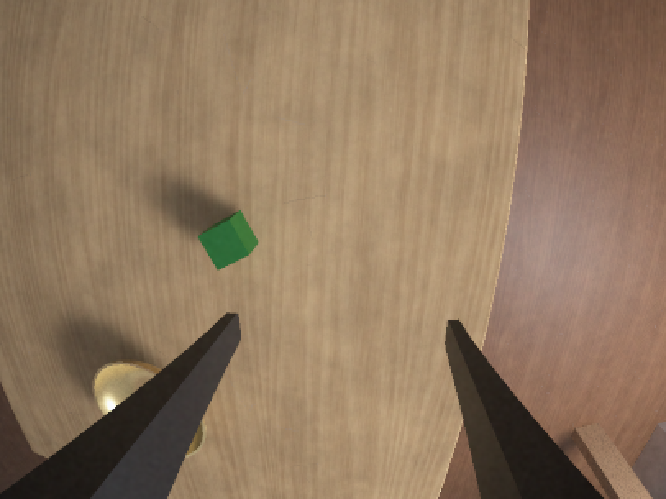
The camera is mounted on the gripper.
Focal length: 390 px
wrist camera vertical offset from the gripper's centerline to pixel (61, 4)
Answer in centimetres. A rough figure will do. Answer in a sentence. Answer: The up/down offset of pixel (61, 4) from the tool axis, in the gripper's own frame, is 21 cm up.
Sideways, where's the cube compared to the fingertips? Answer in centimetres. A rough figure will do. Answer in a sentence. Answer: The sideways correction needed to align the end effector with the cube is 10 cm left.
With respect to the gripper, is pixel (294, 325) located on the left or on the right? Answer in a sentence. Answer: Aligning the TCP with pixel (294, 325) requires a shift to the left.
